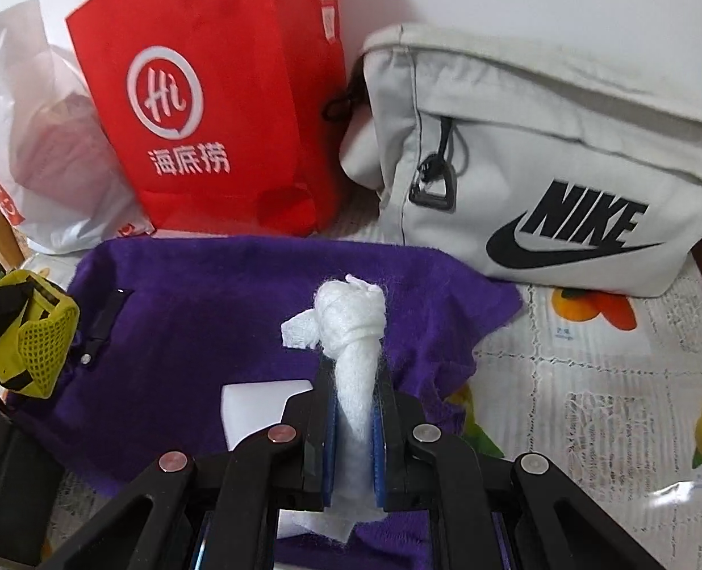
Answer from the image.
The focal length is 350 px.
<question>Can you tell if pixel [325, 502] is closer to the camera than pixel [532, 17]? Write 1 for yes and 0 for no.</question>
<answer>1</answer>
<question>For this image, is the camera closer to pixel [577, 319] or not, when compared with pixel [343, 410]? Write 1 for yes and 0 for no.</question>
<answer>0</answer>
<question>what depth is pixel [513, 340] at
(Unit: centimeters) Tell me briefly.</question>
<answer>The picture puts pixel [513, 340] at a depth of 22.7cm.</answer>
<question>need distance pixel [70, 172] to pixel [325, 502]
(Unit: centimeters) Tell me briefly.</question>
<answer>The real-world distance between pixel [70, 172] and pixel [325, 502] is approximately 40.6cm.</answer>
